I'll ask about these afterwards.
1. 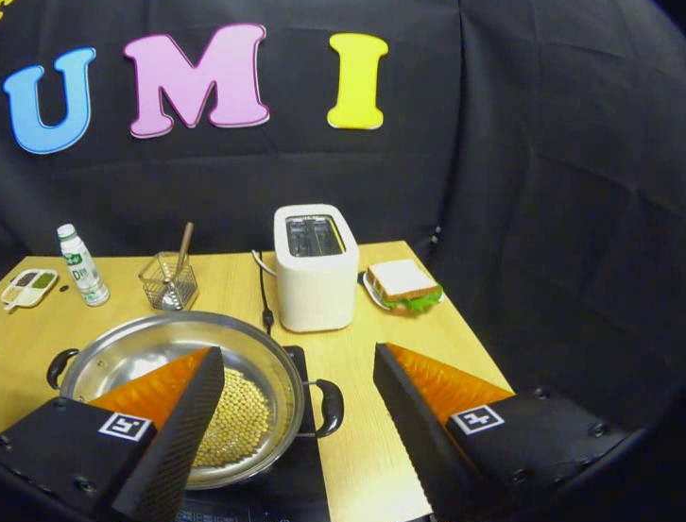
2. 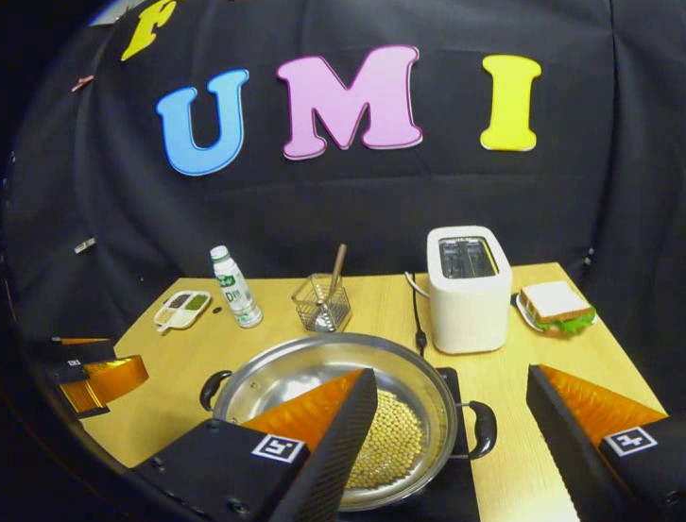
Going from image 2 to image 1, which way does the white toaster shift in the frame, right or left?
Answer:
Left.
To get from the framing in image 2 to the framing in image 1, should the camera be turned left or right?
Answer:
Right.
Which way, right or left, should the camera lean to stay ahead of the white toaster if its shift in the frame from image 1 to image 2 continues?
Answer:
Right.
